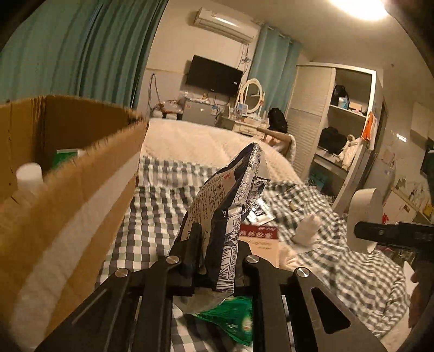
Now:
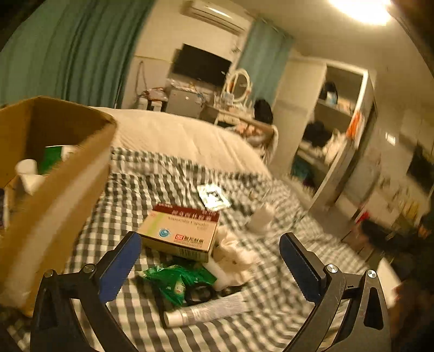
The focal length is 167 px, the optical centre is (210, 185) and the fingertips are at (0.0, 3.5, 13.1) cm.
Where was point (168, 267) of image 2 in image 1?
[227, 298]
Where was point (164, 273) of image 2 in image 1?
[223, 308]
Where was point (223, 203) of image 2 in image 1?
[267, 216]
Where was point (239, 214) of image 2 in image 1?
[282, 227]
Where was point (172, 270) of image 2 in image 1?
[234, 303]
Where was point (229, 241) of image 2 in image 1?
[291, 259]
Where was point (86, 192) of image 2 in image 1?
[115, 204]
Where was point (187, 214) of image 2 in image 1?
[242, 232]
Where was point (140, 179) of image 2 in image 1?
[172, 192]
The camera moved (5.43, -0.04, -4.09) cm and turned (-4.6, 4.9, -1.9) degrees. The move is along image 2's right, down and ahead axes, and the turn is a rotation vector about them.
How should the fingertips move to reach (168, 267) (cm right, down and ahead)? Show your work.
In image 1: (227, 298)
Lens distortion: too large to triangulate
Depth: about 19.2 cm
Right of the camera: about -5.4 cm
Down from the camera: about 10.5 cm
Offset = (right, down, depth) - fingertips = (-5.4, 10.5, 19.2) - (0.0, 3.5, 13.1) = (-5.4, 7.0, 6.1) cm
Between the fingers? no
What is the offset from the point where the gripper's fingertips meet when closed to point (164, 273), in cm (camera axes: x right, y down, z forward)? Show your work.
In image 1: (223, 308)
Lens distortion: too large to triangulate
Depth: about 17.4 cm
Right of the camera: about -5.5 cm
Down from the camera: about 10.5 cm
Offset = (right, down, depth) - fingertips = (-5.5, 10.5, 17.4) - (0.0, 3.5, 13.1) = (-5.5, 7.0, 4.3) cm
Between the fingers? no
